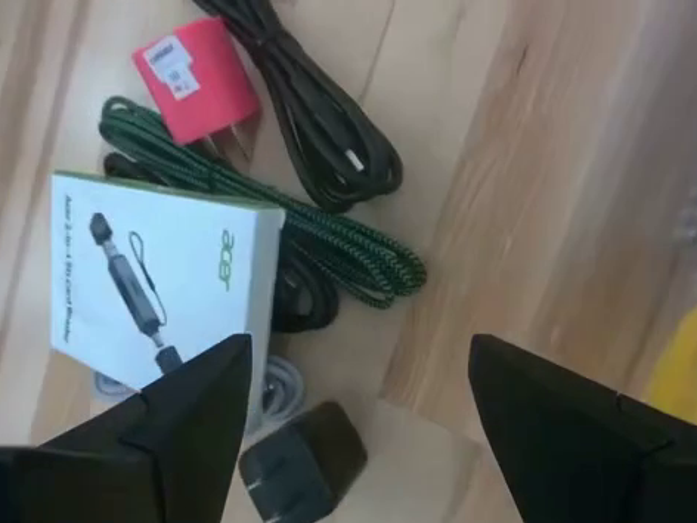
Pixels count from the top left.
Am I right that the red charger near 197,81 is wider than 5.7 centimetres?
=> No.
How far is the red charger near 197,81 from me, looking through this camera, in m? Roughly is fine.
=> 0.18 metres.
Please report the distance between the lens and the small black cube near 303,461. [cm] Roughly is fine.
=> 17 centimetres.
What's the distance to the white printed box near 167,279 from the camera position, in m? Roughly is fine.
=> 0.18 metres.
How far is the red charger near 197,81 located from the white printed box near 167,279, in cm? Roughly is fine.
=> 8 centimetres.
